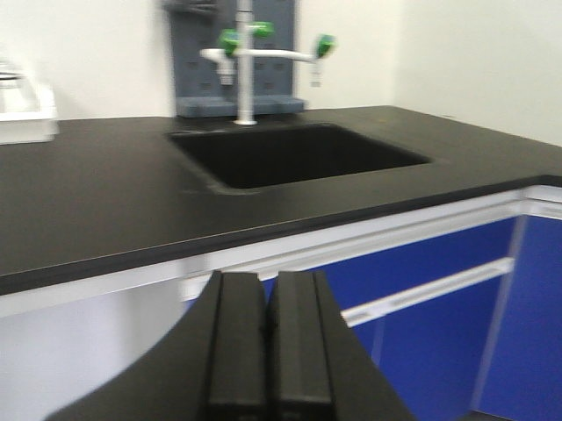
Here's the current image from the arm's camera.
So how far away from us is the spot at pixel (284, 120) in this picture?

Close to 126.3 centimeters.

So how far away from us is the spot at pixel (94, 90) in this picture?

Close to 113.2 centimeters.

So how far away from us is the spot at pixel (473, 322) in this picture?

Close to 99.9 centimeters.

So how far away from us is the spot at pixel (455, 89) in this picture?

Close to 140.8 centimeters.

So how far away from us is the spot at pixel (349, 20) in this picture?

Close to 145.0 centimeters.

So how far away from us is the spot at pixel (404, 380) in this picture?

Close to 93.2 centimeters.

